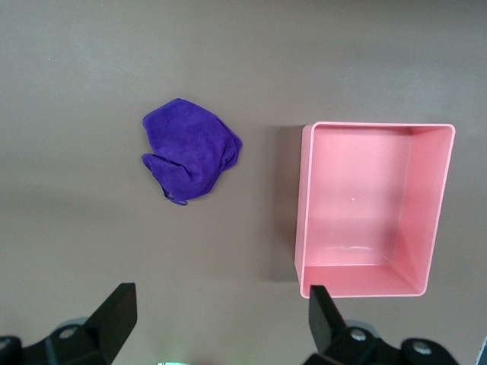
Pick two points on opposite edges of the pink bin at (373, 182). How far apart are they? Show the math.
Real span ~ 33.2 cm
Edges: (368, 296), (379, 124)
Span in pixels = sqrt((379 - 368)**2 + (296 - 124)**2) = 172 px
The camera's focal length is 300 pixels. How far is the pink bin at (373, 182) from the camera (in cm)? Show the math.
Distance from the camera = focal length * real span / span in pixels = 300 * 33.2 / 172 = 57.9 cm
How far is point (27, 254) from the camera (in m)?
0.607
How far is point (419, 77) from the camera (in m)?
0.559
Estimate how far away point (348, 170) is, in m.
0.596
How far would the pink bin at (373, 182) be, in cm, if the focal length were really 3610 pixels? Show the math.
Distance from the camera = focal length * real span / span in pixels = 3610 * 33.2 / 172 = 696.8 cm
